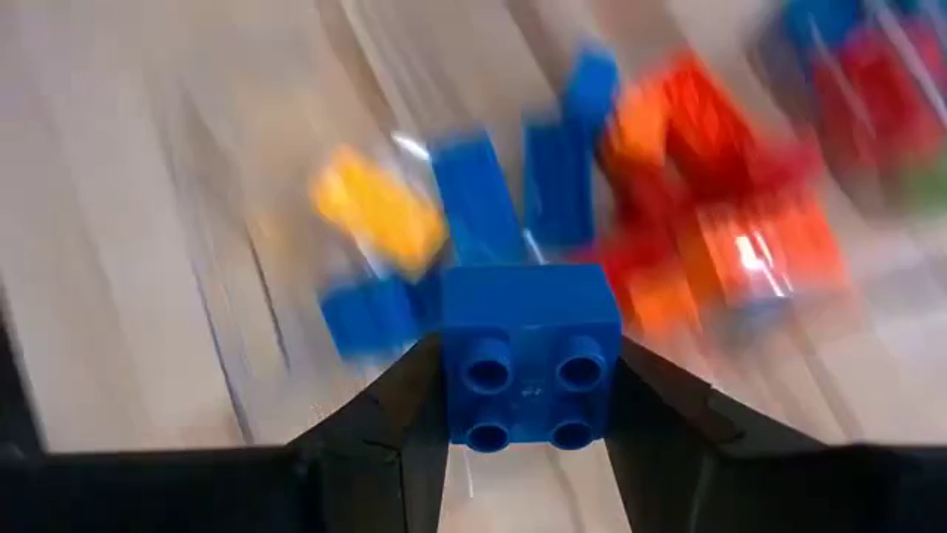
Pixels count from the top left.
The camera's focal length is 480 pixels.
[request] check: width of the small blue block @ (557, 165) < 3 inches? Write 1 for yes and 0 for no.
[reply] 1
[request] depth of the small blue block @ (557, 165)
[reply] 9.5 inches.
